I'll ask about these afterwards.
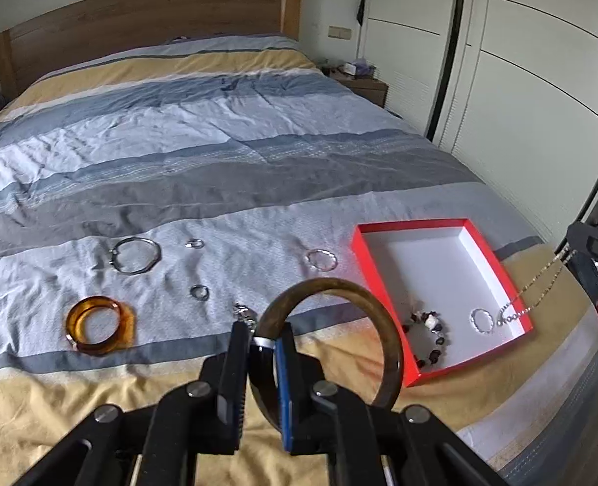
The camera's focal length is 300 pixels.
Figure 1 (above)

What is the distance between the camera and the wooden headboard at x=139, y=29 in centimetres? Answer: 115.8
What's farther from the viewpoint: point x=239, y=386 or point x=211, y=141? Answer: point x=211, y=141
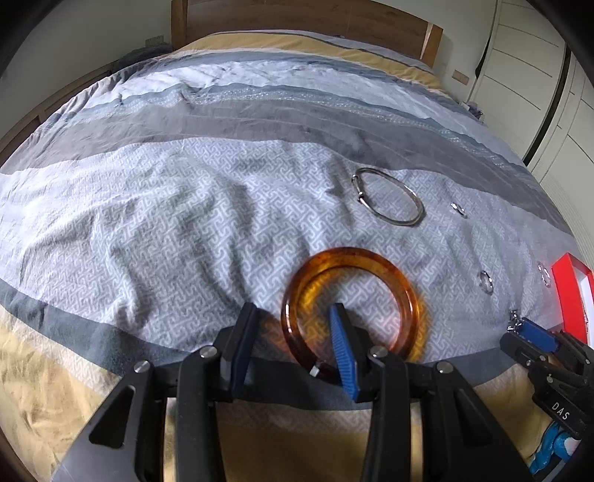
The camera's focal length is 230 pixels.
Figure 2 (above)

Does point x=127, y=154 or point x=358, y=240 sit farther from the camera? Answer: point x=127, y=154
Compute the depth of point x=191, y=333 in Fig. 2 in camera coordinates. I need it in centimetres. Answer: 9.4
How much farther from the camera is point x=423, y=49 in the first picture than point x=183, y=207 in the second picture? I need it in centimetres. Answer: 116.8
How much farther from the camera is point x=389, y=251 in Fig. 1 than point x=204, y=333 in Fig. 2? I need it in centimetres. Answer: 31.1
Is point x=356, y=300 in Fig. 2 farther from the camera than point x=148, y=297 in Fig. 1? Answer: no
